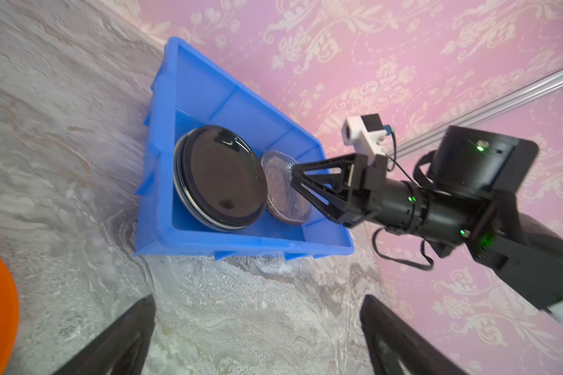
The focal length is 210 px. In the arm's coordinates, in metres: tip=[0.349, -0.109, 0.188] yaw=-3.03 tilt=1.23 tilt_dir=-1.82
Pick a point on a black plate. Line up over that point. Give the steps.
Black plate: pixel (223, 177)
Going straight down, the gripper lands at: (124, 327)
Gap right in the picture ~ 0.064 m
Gap up in the picture ~ 0.176 m
Picture right, in the arm's axes = (cos(yaw), sin(yaw)) = (cos(-3.03), sin(-3.03)) = (-0.994, -0.111)
Picture up, in the arm's axes = (-sin(yaw), cos(yaw)) = (0.111, -0.994)
Move = gap right * picture right + gap up * picture up = 0.064 * (-0.994, -0.111) + 0.176 * (0.111, -0.994) = (-0.044, -0.182) m
Target = tip + move = (0.349, -0.109) + (-0.044, -0.182) = (0.305, -0.291) m
Length of the move = sqrt((-0.044)**2 + (-0.182)**2) = 0.187 m
Lined up to begin with (within 0.02 m)? 0.187 >= 0.02, so no
